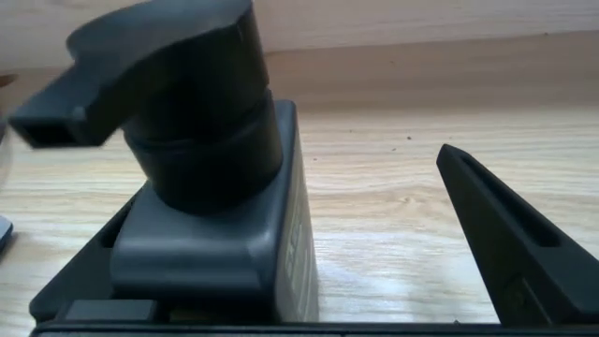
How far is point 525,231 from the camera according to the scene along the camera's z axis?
0.080 metres

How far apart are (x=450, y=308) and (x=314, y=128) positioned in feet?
0.477

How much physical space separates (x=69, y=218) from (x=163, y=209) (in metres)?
0.189

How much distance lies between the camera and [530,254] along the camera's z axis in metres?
0.072

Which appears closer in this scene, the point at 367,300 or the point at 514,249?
the point at 514,249

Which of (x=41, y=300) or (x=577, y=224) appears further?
(x=577, y=224)

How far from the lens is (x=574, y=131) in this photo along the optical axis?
0.200m

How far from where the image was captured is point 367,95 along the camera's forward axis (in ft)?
0.837

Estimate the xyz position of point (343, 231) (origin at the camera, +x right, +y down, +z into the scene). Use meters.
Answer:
(0.024, 0.035, 0.169)

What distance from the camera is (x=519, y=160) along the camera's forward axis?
189 millimetres

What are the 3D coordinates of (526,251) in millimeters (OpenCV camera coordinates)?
(54, 20, 73)

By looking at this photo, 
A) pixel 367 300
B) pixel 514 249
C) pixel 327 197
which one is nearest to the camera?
pixel 514 249

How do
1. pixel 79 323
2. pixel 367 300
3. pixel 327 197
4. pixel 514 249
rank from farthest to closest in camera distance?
pixel 327 197, pixel 367 300, pixel 514 249, pixel 79 323

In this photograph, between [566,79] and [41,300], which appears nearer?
[41,300]

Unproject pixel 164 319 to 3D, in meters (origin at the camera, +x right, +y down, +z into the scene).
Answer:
(-0.026, 0.029, 0.059)

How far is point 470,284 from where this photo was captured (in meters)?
0.142

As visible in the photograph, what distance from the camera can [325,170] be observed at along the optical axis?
20.2 cm

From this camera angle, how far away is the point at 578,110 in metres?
0.213

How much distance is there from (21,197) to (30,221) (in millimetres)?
35

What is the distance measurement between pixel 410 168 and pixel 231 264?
16.3 centimetres

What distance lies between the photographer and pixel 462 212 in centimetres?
10.3

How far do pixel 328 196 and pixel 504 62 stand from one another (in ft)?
0.691
